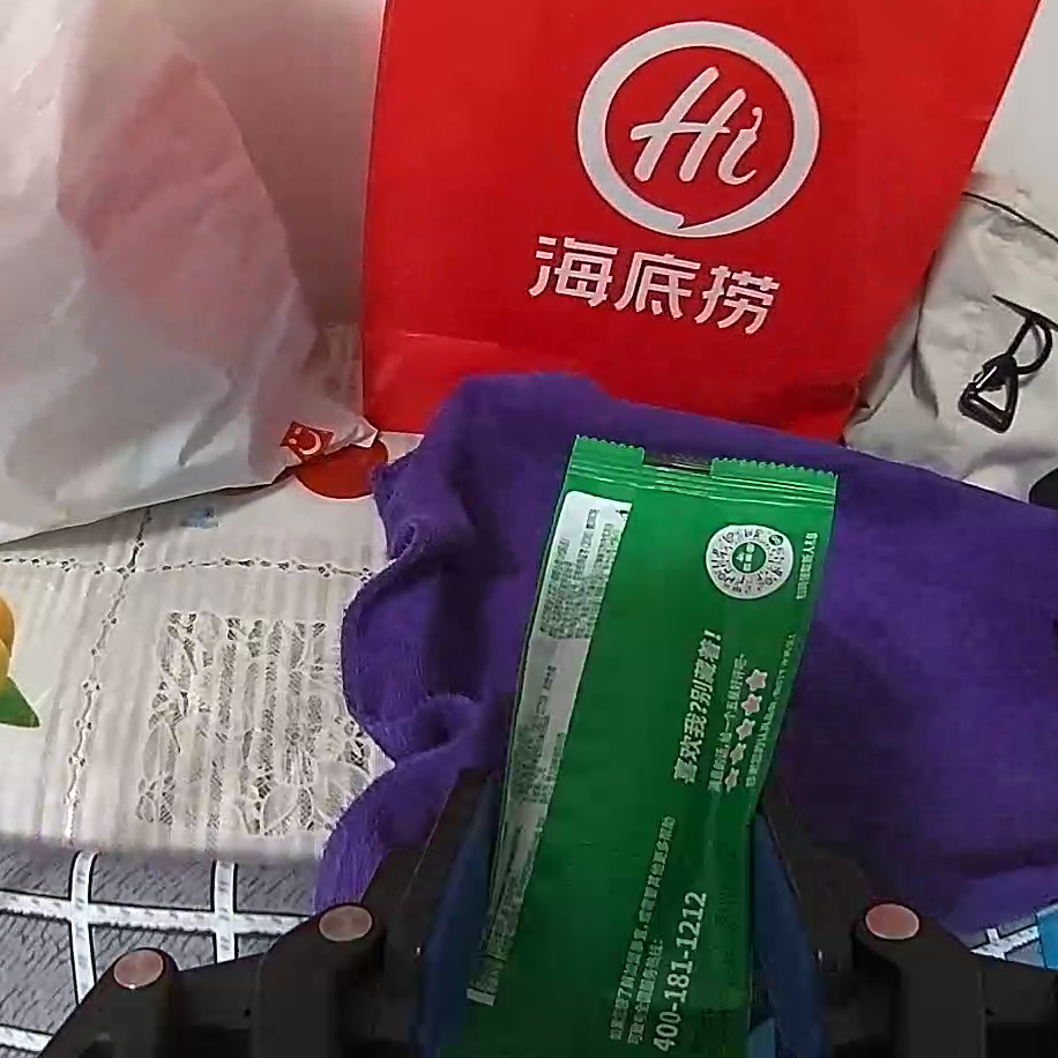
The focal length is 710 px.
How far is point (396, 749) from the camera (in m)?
0.168
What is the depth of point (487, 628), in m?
0.242
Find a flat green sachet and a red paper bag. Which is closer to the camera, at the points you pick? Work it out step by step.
Flat green sachet: pixel (627, 789), depth: about 10.3 cm
Red paper bag: pixel (686, 107), depth: about 19.8 cm
Depths: 10.3 < 19.8
Answer: flat green sachet
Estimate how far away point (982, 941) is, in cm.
21.6
